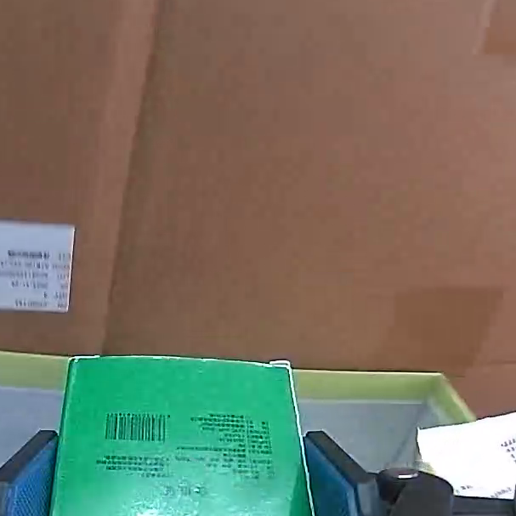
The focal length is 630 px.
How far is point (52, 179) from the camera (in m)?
0.237
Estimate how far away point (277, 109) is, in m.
0.238
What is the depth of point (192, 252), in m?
0.265
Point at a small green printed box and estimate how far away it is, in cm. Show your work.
Location: (178, 510)
Edge pixels: (54, 483), (307, 491)
Size in the image = √((307 - 54)² + (491 - 483)²) = 253 px
Actual size ≈ 5.3 cm
Depth = focal length × actual size / size in the image = 630 × 5.3 / 253 = 13.2 cm
